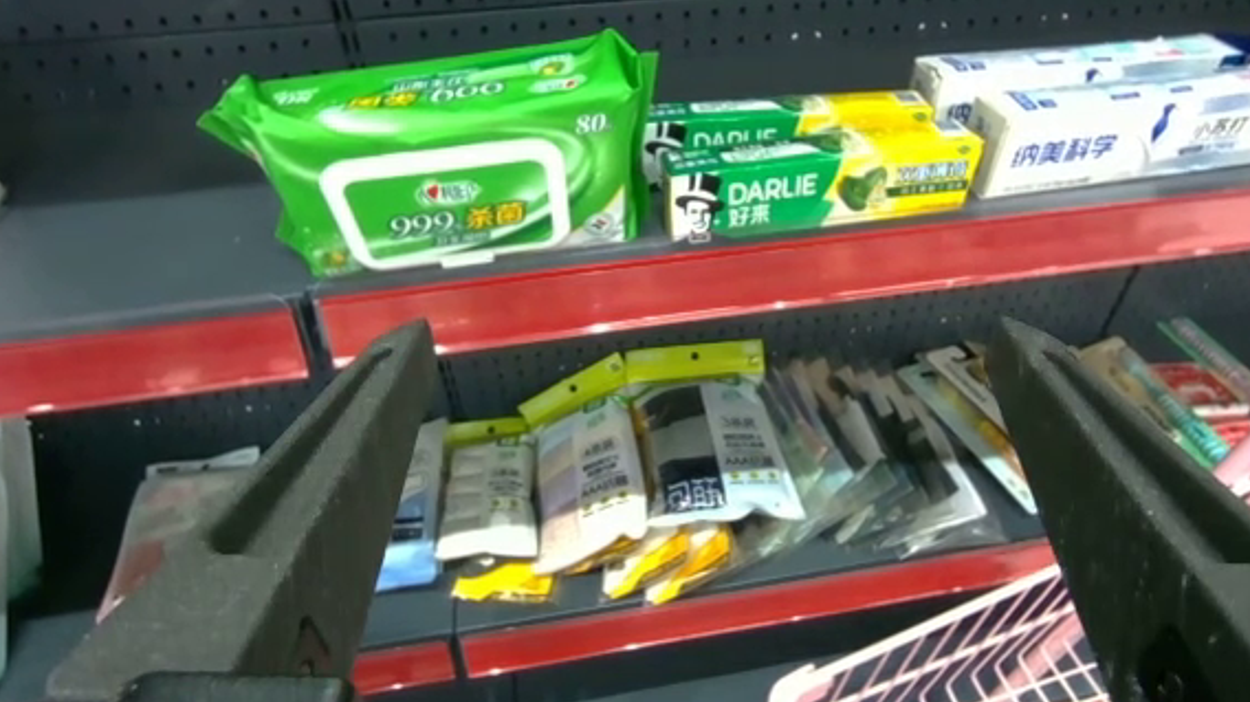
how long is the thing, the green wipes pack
I'd guess 183mm.
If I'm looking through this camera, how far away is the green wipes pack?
I'd say 351mm.
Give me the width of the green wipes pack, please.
Something like 105mm.
